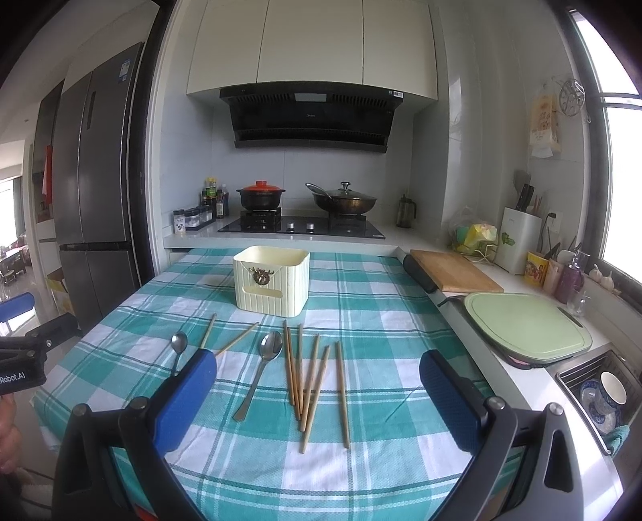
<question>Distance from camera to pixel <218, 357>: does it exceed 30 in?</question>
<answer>no</answer>
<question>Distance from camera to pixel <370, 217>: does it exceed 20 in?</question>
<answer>yes</answer>
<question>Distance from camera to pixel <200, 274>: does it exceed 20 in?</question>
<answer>yes</answer>
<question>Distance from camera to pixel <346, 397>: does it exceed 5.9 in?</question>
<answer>yes</answer>
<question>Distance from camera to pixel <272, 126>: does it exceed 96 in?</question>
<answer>no</answer>
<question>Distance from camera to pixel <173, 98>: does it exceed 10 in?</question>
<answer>yes</answer>
